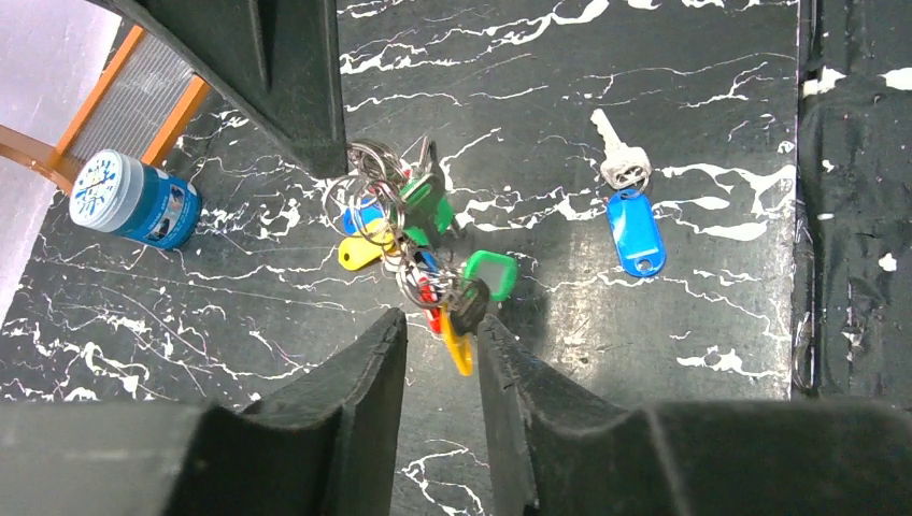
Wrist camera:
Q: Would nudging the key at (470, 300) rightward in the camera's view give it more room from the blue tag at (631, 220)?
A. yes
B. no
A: B. no
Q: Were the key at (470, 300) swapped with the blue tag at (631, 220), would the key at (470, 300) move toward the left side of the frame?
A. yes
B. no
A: B. no
